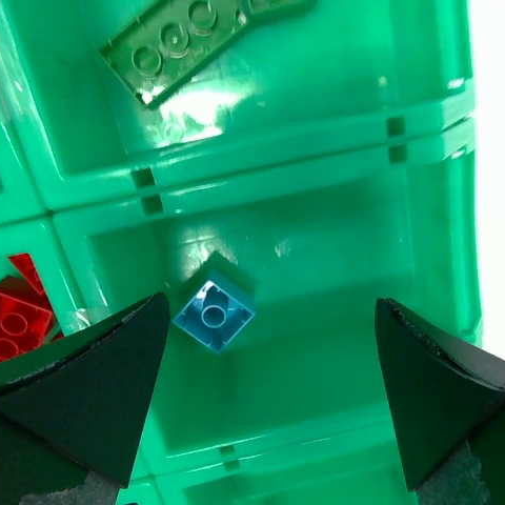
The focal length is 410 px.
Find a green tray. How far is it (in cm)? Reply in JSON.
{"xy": [349, 74], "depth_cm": 20.8}
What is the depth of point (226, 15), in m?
0.19
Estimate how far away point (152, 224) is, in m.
0.22
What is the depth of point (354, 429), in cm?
18.3
